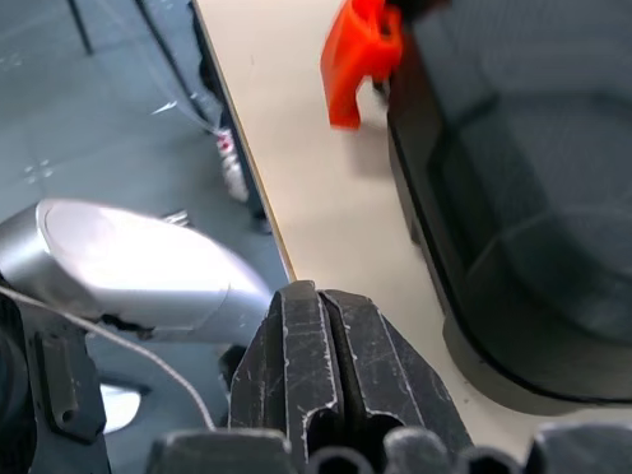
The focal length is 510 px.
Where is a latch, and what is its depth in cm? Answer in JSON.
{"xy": [356, 54], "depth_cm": 15.9}
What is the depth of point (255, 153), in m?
0.208
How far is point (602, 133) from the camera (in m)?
0.116
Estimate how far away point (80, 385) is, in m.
0.274
